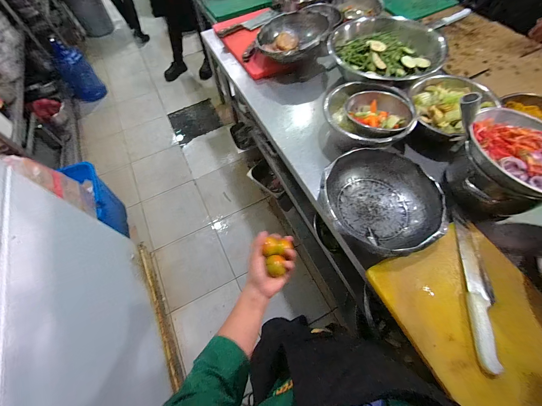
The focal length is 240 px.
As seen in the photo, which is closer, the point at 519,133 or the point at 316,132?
the point at 519,133

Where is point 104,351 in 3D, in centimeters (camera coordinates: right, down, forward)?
(-54.8, 48.8, 77.6)

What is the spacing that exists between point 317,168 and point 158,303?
116.7cm

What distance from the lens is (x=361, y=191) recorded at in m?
0.664

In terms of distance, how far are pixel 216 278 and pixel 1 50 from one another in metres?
1.969

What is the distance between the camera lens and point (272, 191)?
4.632 ft

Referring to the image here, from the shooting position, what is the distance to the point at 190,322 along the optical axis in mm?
1309

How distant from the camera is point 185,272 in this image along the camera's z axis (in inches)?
57.16

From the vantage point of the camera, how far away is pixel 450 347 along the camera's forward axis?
1.539ft

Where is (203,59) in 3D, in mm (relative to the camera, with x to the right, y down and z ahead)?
(-683, -1454, 2392)

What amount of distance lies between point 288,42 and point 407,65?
47.7 centimetres

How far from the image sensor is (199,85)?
243.8 cm

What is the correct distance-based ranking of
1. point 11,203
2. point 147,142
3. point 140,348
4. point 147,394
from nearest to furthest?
1. point 11,203
2. point 147,394
3. point 140,348
4. point 147,142

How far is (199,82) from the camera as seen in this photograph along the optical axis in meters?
2.445

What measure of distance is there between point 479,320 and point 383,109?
577 mm

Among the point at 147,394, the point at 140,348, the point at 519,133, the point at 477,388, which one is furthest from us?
the point at 140,348

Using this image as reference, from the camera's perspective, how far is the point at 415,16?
3.734ft

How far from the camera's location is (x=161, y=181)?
1798 millimetres

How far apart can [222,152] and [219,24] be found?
926 mm

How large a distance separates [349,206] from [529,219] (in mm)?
450

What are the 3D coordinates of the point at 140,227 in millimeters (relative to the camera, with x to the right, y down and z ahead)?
(-885, 168, 1597)

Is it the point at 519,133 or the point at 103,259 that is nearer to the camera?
the point at 519,133
